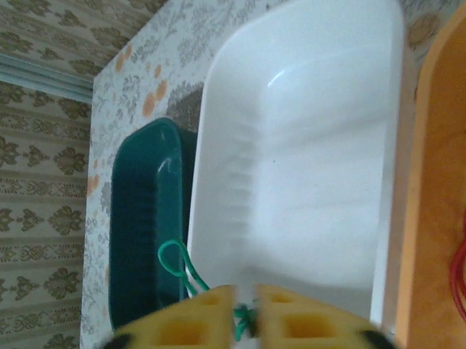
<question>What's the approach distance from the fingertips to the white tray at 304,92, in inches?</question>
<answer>7.9 in</answer>
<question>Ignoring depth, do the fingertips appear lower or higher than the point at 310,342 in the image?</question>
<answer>higher</answer>
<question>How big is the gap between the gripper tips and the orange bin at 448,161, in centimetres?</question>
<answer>13.1 cm</answer>
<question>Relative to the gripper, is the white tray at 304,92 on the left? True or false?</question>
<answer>false</answer>
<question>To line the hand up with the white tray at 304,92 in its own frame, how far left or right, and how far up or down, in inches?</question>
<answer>right 2.1 in and up 1.3 in</answer>
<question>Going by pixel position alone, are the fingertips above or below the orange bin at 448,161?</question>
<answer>below</answer>
